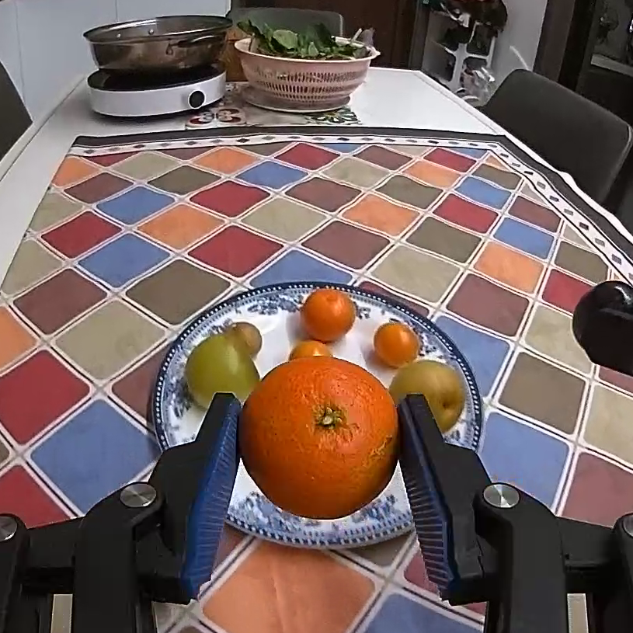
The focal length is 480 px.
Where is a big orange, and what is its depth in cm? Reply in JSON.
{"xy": [317, 429], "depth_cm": 9.9}
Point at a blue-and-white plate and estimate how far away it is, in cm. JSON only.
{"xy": [274, 306], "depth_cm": 37.3}
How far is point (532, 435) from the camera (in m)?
0.30
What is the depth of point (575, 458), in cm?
28.5
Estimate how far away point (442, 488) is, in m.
0.08
